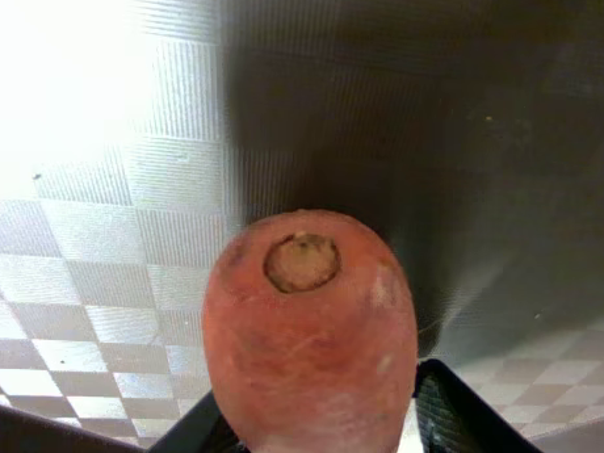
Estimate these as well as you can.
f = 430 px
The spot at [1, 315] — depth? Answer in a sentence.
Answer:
It's 8.2cm away.
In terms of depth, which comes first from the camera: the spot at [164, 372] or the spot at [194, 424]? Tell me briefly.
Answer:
The spot at [194, 424].
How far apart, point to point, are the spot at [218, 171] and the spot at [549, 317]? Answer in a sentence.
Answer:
The distance is about 7.2cm.
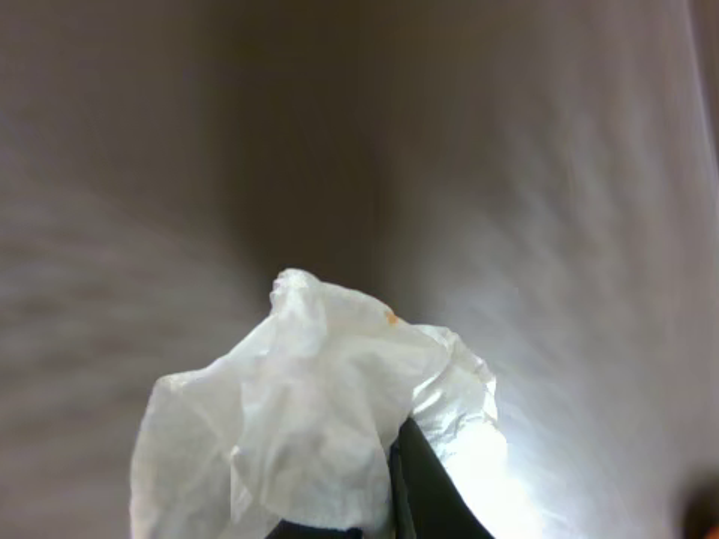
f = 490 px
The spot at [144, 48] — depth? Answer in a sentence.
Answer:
It's 14.7cm away.
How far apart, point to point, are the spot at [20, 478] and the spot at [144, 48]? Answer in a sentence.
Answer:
The distance is about 14.8cm.
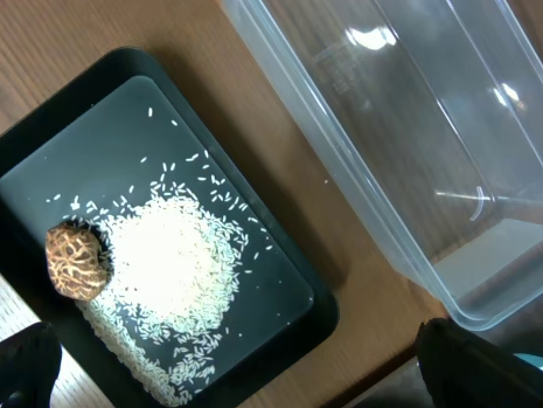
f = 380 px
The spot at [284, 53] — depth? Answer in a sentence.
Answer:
It's 24.2cm away.
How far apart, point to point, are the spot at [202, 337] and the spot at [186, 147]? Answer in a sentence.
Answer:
The distance is about 16.4cm.
